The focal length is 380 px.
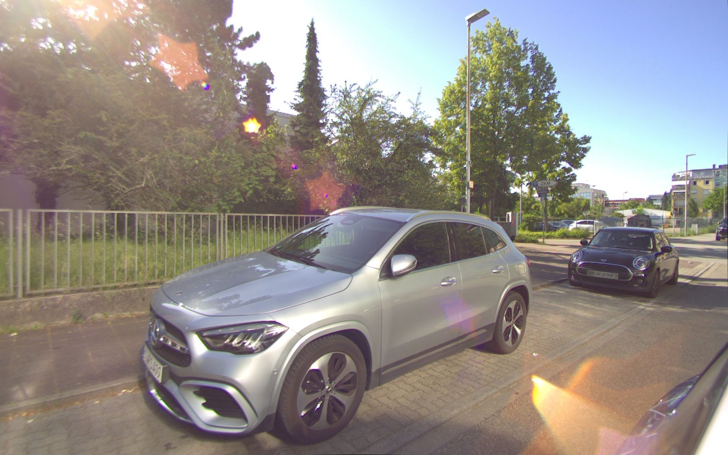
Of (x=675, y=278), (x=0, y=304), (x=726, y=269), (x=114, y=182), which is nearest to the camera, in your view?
(x=0, y=304)

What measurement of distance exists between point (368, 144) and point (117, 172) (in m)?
7.19

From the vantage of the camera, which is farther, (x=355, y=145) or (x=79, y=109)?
(x=355, y=145)

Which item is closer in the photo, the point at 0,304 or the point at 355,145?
the point at 0,304

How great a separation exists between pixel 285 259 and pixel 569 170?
2997 cm

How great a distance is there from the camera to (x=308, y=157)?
47.7 ft

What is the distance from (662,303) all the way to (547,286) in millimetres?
2092

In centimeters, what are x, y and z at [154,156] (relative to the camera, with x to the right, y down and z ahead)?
(-463, -147, 853)

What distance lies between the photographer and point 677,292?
27.7 ft

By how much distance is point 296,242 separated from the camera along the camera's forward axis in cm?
415

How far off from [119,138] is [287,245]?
614 cm

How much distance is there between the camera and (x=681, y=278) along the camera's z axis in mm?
9959

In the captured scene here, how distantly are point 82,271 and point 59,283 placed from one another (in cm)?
39

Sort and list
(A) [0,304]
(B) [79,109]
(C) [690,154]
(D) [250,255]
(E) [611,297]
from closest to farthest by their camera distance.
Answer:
(D) [250,255] → (A) [0,304] → (B) [79,109] → (E) [611,297] → (C) [690,154]

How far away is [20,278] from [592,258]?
33.2ft

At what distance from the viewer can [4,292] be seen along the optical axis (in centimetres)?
449

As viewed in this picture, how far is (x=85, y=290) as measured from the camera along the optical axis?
211 inches

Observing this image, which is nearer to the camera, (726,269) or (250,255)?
(250,255)

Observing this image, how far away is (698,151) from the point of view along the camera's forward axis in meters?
31.7

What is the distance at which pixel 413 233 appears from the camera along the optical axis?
3133 millimetres

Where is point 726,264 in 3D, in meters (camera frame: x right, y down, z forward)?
(12.97, 1.39, 13.28)

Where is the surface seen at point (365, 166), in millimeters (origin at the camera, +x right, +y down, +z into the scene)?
(218, -1836, 12645)

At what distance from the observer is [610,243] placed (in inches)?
363
